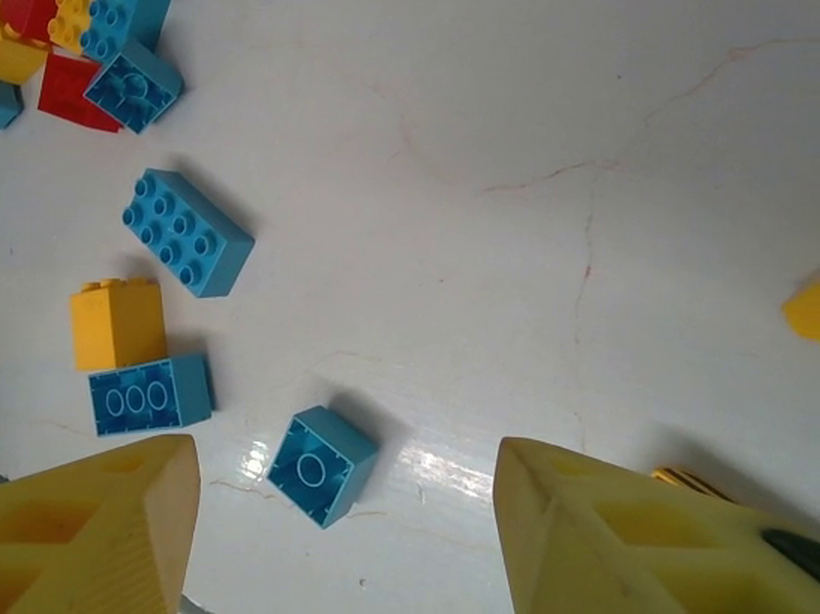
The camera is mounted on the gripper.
With a dark bar growing down from the image's top, would the long blue lego located at (x=189, y=232) stay uncovered longer than the small blue lego located at (x=324, y=464)?
no
If a conveyor moved the long blue lego located at (x=189, y=232) sideways until it reached the gripper, would it carry the long blue lego located at (x=189, y=232) right or left in the camera image?
right
In top-left-origin pixel coordinates, is the y of the long blue lego located at (x=189, y=232) minus the y of the small blue lego located at (x=324, y=464) positive or negative?
negative
If a curtain were drawn across the photo starting from the left edge, would the long blue lego located at (x=189, y=232) be hidden before the centre is?
yes
